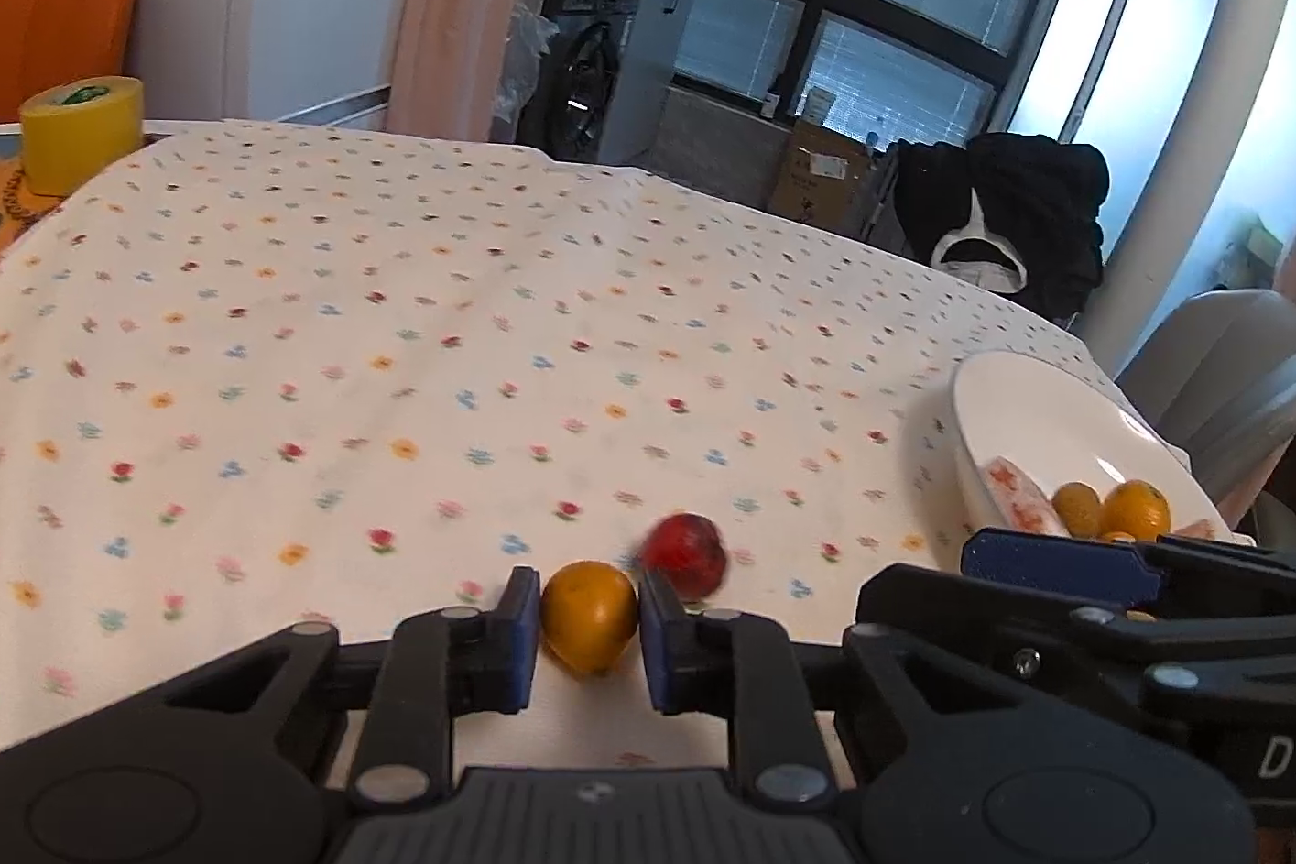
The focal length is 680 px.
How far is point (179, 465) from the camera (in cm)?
17.5
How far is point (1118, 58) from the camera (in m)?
1.18
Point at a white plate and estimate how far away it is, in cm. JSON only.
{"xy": [1019, 408], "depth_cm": 28.4}
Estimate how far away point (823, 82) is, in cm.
236.6
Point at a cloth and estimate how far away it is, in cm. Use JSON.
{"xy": [281, 375], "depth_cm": 21.3}
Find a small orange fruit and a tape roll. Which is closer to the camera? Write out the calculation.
Small orange fruit: pixel (587, 610), depth ≈ 14.1 cm
Tape roll: pixel (78, 126), depth ≈ 26.5 cm
Depths: 14.1 < 26.5
Answer: small orange fruit
